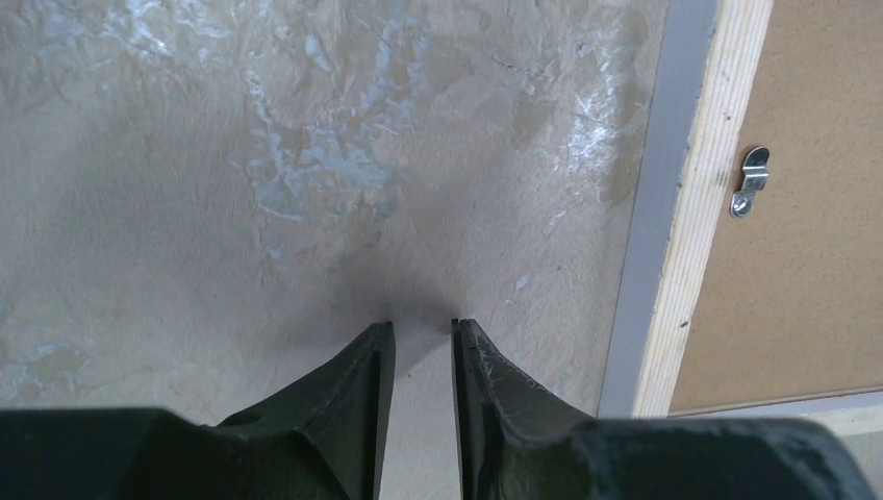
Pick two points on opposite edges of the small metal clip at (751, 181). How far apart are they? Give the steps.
Actual span ≈ 2.4 cm
Opposite edges: (740, 217), (763, 147)
Span in the image = √((763 − 740)² + (217 − 147)²) = 74 px
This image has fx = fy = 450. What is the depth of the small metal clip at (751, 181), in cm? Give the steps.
Distance = focal length × actual span ÷ span in the image = 450 × 2.4 ÷ 74 = 14.6 cm
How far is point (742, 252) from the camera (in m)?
0.16
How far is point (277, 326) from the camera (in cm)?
14.4
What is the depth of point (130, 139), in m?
0.12
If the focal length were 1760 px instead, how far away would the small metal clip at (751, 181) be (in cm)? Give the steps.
Distance = focal length × actual span ÷ span in the image = 1760 × 2.4 ÷ 74 = 57.1 cm
